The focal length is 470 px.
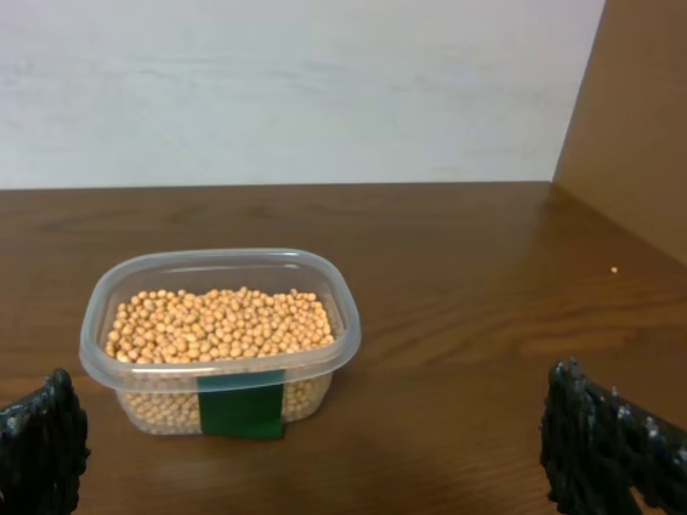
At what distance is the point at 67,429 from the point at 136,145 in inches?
20.67

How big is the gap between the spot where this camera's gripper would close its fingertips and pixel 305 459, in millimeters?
196

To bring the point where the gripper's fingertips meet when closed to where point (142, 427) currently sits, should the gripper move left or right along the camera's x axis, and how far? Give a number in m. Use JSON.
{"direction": "left", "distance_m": 0.109}

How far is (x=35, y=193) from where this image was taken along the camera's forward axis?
1.756ft

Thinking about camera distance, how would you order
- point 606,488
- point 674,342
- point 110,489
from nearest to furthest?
point 606,488, point 110,489, point 674,342

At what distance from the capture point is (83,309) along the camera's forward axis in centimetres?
36.3

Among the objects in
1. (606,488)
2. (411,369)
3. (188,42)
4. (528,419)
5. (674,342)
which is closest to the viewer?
(606,488)

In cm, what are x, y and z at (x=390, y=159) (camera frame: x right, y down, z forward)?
(6.2, -13.3, 63.9)

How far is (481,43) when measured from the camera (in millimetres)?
592

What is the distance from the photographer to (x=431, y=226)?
0.550 m

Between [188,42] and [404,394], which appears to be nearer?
[404,394]

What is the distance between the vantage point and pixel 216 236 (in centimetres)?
48.4

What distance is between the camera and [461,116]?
63.5cm

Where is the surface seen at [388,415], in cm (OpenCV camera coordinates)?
(2.9, 10.3, 30.6)

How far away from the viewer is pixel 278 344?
26.1 cm

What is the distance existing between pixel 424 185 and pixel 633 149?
252 mm

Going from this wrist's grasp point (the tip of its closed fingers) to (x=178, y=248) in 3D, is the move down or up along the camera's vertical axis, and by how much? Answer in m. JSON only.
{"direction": "up", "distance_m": 0.044}

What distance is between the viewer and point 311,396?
274 mm

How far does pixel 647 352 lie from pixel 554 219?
0.241 m

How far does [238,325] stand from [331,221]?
28.1 cm

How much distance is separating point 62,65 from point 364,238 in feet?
1.245

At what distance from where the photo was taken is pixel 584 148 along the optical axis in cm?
66.3

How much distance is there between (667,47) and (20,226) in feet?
2.424

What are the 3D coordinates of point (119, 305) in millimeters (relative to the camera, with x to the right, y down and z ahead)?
(-140, 30, 278)

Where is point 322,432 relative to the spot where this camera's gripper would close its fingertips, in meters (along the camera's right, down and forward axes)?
(-0.005, 0.074, 0.193)

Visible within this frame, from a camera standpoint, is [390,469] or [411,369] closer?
[390,469]
